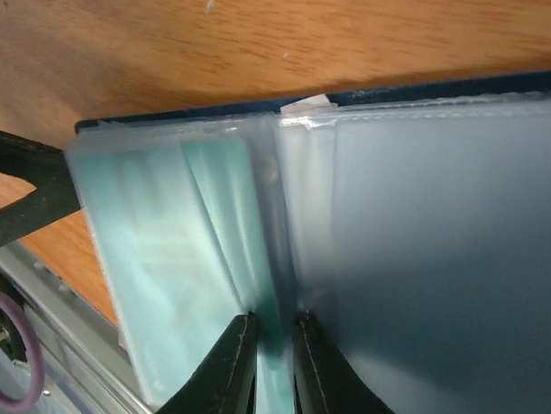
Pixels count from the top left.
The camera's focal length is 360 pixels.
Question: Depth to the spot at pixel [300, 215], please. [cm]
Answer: 8.0

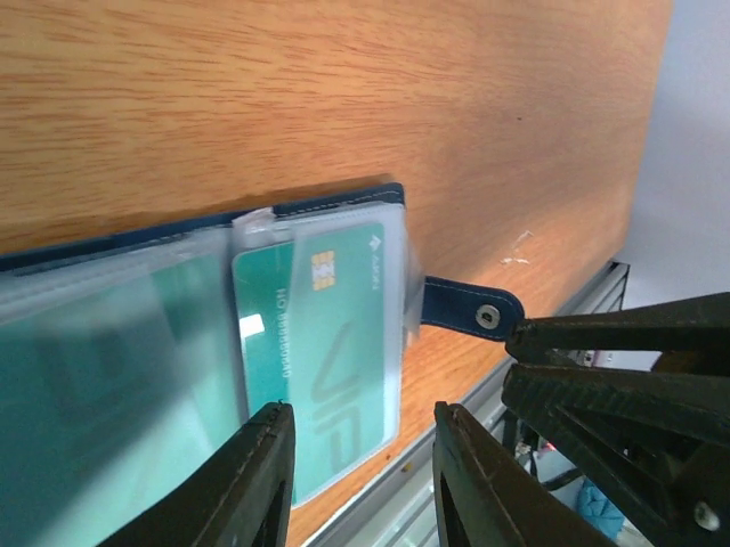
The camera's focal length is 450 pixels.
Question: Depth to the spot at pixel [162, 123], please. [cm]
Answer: 9.7

